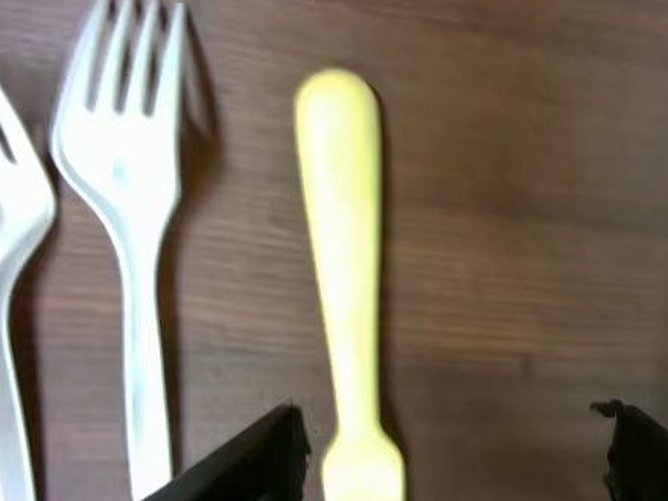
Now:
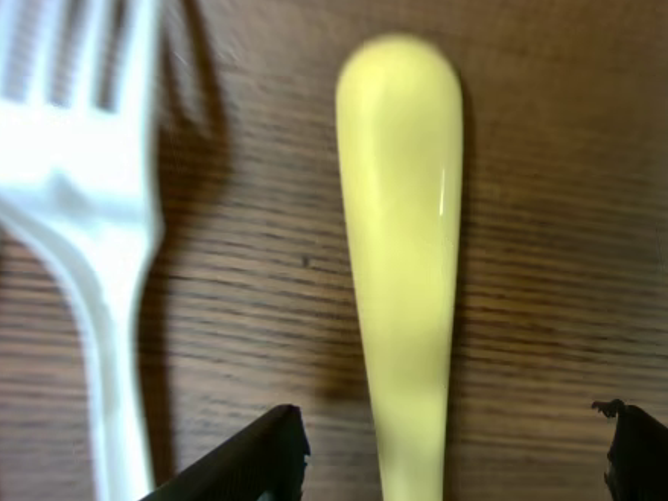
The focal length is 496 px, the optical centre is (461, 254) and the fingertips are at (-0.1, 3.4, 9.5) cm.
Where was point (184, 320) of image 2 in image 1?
[191, 266]
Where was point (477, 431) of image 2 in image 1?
[404, 345]
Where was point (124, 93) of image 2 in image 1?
[160, 106]
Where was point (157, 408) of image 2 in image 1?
[170, 334]
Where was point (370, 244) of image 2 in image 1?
[320, 230]
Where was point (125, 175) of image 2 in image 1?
[159, 163]
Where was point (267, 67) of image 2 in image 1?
[247, 90]
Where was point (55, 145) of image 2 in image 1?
[116, 140]
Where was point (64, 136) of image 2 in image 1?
[122, 135]
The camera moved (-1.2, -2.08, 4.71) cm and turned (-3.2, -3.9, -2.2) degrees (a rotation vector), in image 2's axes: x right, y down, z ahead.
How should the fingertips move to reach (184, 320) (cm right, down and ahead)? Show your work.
Same point in image 1: (191, 266)
Lens distortion: small
Without the rotation = (191, 266) rotated by (3.2, 3.9, 2.2) degrees = (233, 229)
Parallax in y = 229 - 320 = -91 px
Pixels from centre = 229 - 254 = -25 px
Depth = (focal length * move down - pixels from centre * move ahead) / parallax = (496 * (-2.08) - (-25) * 4.71) / (-91) = (-1031.68 - (-117.75)) / (-91) = -913.93 / (-91) = 10.0 cm
Right of the camera = (x - centre x) * depth / focal length = (184 - 461) * 10.0 / 496 = -5.6 cm
Down from the camera = (y - centre y) * depth / focal length = (320 - 254) * 10.0 / 496 = 1.3 cm
Offset = (right, down, depth) - fingertips = (-5.6, 1.3, 10.0) - (-0.1, 3.4, 9.5) = (-5.5, -2.1, 0.5) cm
Is that point where the fingertips would close? no
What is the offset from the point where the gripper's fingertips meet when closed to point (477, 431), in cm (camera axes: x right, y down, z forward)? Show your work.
Same point in image 1: (404, 345)
Lens distortion: small
Without the rotation = (404, 345) rotated by (3.2, 3.9, 2.2) degrees = (435, 315)
Parallax in y = 315 - 431 = -116 px
Pixels from centre = 315 - 254 = 61 px
Depth = (focal length * move down - pixels from centre * move ahead) / parallax = (496 * (-2.08) - 61 * 4.71) / (-116) = (-1031.68 - 287.31) / (-116) = -1318.99 / (-116) = 11.4 cm
Right of the camera = (x - centre x) * depth / focal length = (477 - 461) * 11.4 / 496 = 0.4 cm
Down from the camera = (y - centre y) * depth / focal length = (431 - 254) * 11.4 / 496 = 4.1 cm
Offset = (right, down, depth) - fingertips = (0.4, 4.1, 11.4) - (-0.1, 3.4, 9.5) = (0.5, 0.7, 1.9) cm
Is that point where the fingertips would close? maybe
